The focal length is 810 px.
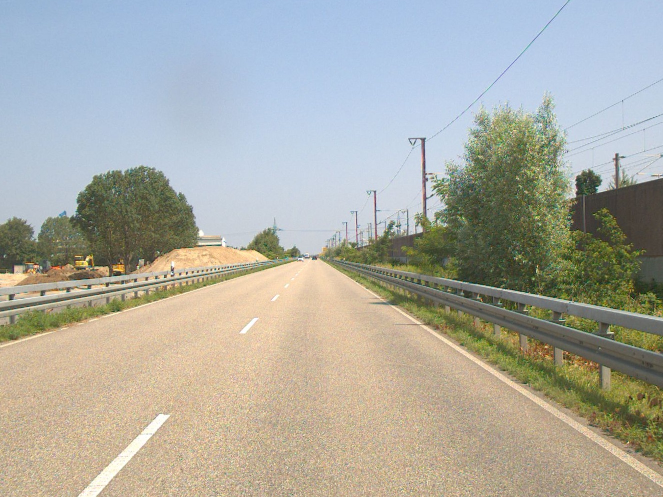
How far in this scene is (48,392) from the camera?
29.4ft

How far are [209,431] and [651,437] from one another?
145 inches

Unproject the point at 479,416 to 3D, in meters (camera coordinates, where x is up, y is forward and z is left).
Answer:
(-1.53, 7.68, -1.42)

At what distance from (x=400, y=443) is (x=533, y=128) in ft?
59.0

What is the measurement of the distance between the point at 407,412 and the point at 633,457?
2.41 meters

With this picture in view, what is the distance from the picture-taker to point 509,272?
23828 mm

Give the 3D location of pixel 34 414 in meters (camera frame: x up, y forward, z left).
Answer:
(-1.52, 7.72, 2.83)

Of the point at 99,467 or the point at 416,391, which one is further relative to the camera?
the point at 416,391

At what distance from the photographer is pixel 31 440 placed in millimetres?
6633

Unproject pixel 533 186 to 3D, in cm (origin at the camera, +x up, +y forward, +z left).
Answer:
(171, 2310, -578)

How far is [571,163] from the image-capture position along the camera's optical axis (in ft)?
77.8

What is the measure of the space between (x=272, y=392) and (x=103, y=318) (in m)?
11.6

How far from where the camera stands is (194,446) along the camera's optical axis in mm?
6410

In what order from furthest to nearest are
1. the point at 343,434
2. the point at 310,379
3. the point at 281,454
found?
the point at 310,379 > the point at 343,434 > the point at 281,454

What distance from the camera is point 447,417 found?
25.4 feet

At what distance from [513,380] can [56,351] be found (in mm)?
7191

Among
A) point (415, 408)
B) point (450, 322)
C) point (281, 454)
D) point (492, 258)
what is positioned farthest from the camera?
point (492, 258)

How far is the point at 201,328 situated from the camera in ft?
54.4

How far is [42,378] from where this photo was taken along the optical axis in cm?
996

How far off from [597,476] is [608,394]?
3.36m

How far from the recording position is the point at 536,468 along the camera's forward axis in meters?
5.91

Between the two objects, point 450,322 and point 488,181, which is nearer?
point 450,322

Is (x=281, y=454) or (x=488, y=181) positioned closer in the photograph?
(x=281, y=454)
